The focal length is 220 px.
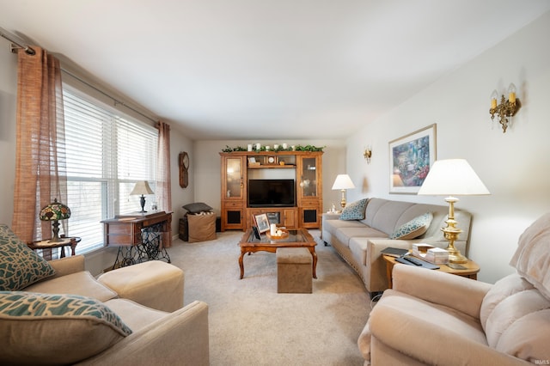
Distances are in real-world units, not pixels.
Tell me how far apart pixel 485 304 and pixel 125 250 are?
12.7 ft

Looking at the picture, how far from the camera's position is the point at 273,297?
226 centimetres

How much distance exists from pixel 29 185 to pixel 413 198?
4161 millimetres

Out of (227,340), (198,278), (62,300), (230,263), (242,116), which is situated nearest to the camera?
(62,300)

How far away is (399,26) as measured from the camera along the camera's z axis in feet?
5.67

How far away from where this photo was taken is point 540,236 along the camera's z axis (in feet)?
3.21

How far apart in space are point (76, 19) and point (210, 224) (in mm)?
3641

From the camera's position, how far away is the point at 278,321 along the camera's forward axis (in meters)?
1.86

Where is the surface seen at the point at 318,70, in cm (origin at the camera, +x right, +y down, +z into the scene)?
(46, -121, 238)

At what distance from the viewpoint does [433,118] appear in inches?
108

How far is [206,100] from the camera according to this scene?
3.17 meters

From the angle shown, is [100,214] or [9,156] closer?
[9,156]

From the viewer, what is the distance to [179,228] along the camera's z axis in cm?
486

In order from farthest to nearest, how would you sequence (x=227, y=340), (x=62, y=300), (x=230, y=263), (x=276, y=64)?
(x=230, y=263), (x=276, y=64), (x=227, y=340), (x=62, y=300)

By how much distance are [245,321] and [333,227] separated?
2131 millimetres

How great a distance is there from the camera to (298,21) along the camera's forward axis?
1.68 m

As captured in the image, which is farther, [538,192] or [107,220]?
[107,220]

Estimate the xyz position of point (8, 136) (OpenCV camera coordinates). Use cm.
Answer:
(-223, -39, 186)

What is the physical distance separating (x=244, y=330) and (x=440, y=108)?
10.3ft

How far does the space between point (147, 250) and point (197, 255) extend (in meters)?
0.73

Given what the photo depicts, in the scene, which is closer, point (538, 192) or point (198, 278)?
point (538, 192)

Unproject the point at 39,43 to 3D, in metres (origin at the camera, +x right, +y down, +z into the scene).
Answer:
(-2.08, -1.23, 1.96)

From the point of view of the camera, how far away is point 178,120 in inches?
164
